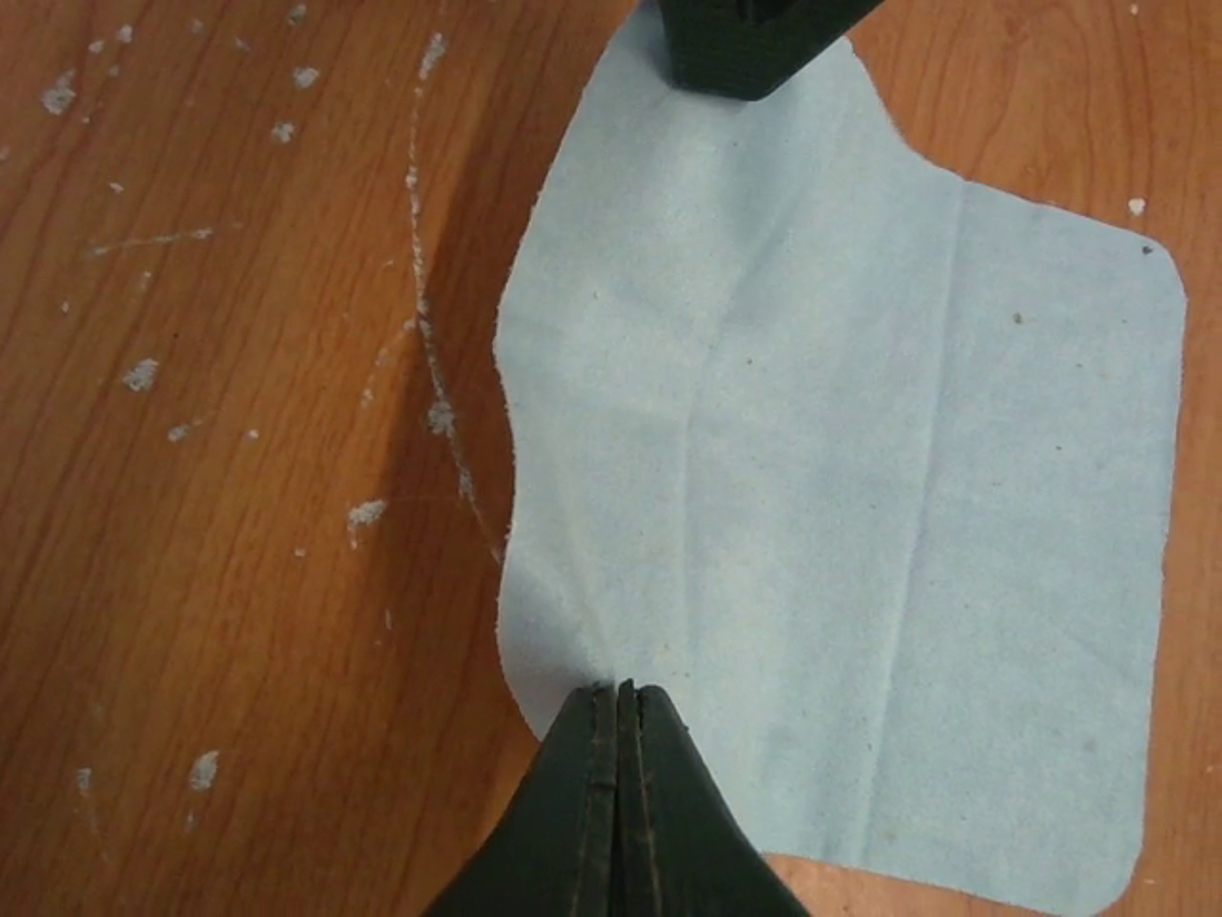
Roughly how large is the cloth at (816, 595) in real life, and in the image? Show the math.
Real span ≈ 13.9 cm
Edges: (770, 850), (901, 140)
Apparent span = √((901 − 770)² + (850 − 140)²) = 722 px
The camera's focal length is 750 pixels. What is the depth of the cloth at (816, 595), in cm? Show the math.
Distance = focal length × real span ÷ apparent span = 750 × 13.9 ÷ 722 = 14.4 cm
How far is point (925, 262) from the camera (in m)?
0.148
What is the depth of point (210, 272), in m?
0.134
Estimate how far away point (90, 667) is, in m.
0.121
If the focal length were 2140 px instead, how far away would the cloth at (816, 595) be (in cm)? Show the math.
Distance = focal length × real span ÷ apparent span = 2140 × 13.9 ÷ 722 = 41.2 cm
